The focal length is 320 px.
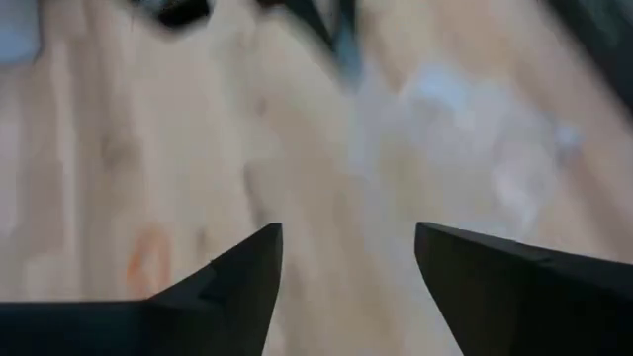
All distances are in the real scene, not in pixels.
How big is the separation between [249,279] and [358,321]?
216 mm

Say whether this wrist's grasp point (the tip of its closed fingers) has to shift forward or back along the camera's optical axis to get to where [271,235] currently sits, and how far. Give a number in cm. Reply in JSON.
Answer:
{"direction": "back", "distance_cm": 1.8}

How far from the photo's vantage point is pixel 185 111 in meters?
0.34

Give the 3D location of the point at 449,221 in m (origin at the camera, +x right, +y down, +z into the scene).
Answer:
(0.115, 0.036, 0.279)

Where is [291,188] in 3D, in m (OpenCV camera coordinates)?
(-0.025, 0.008, 0.300)

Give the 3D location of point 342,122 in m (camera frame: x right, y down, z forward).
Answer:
(0.024, -0.057, 0.316)

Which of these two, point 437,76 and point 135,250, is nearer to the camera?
point 135,250

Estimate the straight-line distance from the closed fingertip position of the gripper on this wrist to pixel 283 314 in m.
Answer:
0.19

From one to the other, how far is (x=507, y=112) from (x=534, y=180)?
7.0 centimetres

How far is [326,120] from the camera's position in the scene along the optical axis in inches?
12.54

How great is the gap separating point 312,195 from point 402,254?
9.5 cm

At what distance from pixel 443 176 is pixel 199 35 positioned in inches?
12.09

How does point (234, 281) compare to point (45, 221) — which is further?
point (45, 221)

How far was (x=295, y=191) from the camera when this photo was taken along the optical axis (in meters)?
0.30

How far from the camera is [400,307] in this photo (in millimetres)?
262

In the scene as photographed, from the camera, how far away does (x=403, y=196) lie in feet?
0.95

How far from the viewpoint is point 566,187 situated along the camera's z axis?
0.28 metres

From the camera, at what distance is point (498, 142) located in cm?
29.7

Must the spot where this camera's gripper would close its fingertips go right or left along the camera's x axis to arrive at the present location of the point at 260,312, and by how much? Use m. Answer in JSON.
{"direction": "left", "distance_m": 0.025}

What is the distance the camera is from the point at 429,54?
0.33 metres

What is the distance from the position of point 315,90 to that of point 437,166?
0.14 metres

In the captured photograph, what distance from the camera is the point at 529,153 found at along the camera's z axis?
292 millimetres

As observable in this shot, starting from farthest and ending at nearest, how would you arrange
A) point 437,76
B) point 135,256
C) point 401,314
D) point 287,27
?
point 287,27, point 437,76, point 135,256, point 401,314

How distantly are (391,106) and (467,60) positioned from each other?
95 mm

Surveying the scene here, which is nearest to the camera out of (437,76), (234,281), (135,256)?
(234,281)

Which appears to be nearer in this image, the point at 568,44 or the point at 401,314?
the point at 401,314

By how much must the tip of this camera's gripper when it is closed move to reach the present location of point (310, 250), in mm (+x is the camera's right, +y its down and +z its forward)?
(-18, 44, 172)
